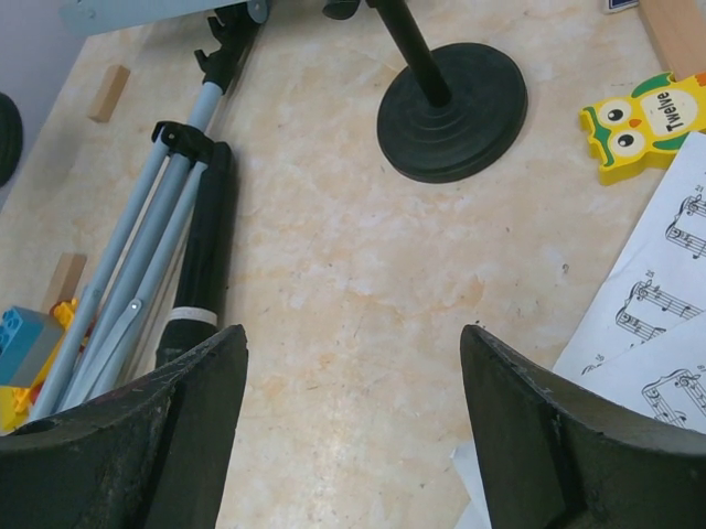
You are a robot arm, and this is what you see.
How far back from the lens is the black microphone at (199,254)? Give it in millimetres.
393 mm
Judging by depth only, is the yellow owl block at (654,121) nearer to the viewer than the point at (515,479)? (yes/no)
No
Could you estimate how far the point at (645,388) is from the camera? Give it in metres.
0.237 m
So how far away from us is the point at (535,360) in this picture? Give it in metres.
0.270 m
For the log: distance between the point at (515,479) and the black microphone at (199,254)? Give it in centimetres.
34.0 cm
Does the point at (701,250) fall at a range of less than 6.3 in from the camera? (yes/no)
No
